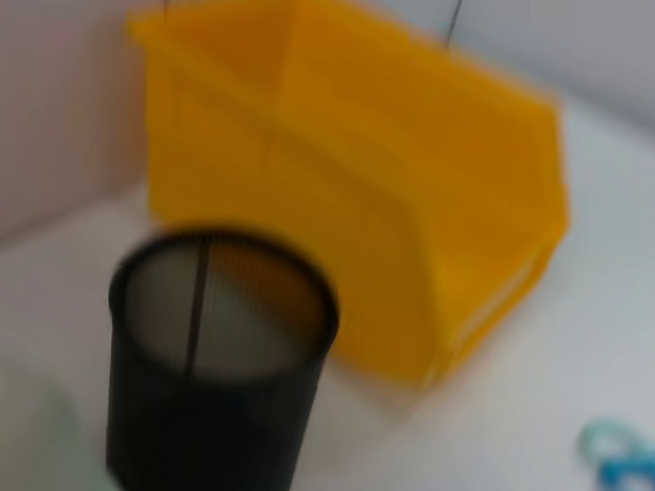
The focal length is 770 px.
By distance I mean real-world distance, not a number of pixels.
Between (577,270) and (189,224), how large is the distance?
26.6 centimetres

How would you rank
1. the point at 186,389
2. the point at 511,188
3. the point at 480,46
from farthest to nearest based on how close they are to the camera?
the point at 480,46 > the point at 511,188 > the point at 186,389

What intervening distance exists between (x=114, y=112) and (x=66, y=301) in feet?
0.362

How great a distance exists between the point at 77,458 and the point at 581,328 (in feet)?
1.055

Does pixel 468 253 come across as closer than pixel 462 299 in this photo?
No

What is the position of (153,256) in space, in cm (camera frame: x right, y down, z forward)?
(-6.8, 0.4, 30.0)

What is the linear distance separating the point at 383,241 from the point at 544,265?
0.443 ft

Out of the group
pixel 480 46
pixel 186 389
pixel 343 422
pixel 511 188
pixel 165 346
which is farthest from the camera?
pixel 480 46

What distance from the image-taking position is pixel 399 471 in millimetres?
367

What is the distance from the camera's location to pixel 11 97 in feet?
1.239

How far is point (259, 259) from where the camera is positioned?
320 mm

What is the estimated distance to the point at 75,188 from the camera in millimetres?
444

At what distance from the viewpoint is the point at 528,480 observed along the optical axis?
14.93 inches

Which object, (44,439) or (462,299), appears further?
(462,299)

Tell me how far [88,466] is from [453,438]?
0.628ft

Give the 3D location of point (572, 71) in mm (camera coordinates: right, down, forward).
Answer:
(228, -163, 725)

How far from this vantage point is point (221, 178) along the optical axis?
0.402m

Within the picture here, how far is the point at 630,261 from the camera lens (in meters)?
0.550

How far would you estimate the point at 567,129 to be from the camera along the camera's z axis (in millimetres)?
703

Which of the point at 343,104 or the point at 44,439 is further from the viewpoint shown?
the point at 343,104

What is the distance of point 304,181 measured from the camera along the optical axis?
1.193 ft

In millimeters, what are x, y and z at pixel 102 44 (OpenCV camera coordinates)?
(-118, -106, 407)

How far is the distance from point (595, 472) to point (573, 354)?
8.6cm
